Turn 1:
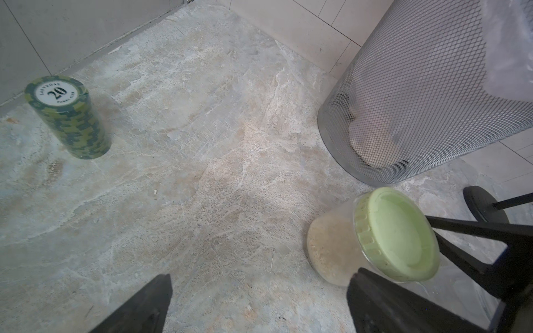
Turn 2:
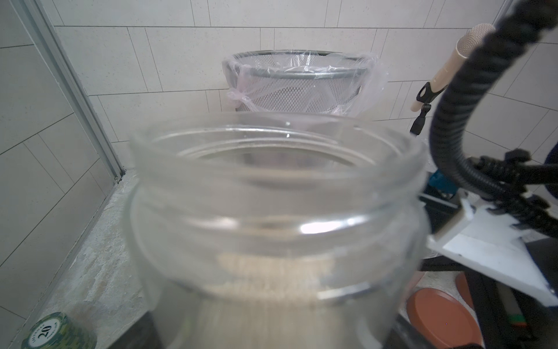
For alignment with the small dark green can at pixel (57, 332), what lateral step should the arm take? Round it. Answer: left: 10in
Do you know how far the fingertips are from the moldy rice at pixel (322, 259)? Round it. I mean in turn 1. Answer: 6in
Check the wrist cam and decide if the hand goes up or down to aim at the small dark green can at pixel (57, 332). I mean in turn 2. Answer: down
